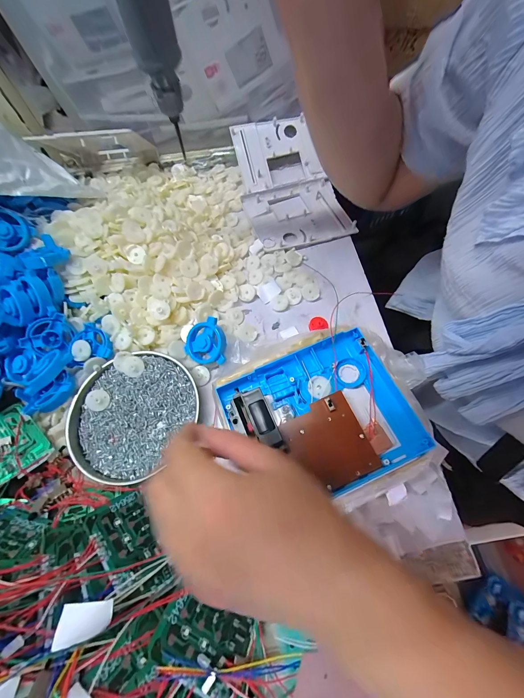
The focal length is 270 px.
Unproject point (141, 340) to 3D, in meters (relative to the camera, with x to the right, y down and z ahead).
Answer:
(-0.145, -0.010, 0.330)

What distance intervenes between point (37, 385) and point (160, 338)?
13.3 cm

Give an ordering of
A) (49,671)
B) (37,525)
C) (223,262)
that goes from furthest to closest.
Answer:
(223,262) → (37,525) → (49,671)

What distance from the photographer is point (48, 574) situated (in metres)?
0.191

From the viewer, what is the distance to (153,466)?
278 millimetres

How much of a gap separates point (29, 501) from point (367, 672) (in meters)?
0.283

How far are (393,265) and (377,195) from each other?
69.9 cm

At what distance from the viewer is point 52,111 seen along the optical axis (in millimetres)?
532

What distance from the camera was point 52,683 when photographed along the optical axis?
15.4 centimetres

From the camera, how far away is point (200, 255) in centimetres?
37.1

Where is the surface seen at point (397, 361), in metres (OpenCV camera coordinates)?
(0.140, 0.013, 0.284)

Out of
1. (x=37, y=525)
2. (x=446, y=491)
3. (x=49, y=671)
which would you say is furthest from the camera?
(x=446, y=491)

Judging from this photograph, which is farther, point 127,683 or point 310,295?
point 310,295

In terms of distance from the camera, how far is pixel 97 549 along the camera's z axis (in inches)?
8.42

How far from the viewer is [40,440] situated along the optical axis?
286 mm

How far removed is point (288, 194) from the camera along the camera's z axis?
438 millimetres

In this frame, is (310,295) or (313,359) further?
(310,295)

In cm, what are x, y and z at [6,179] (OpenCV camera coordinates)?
(-29.6, -19.7, 31.9)

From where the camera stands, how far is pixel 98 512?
23.3 cm

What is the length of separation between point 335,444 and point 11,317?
0.384 metres

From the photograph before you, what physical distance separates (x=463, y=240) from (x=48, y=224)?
0.469 metres

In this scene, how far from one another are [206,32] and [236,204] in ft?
0.661

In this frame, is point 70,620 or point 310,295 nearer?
point 70,620
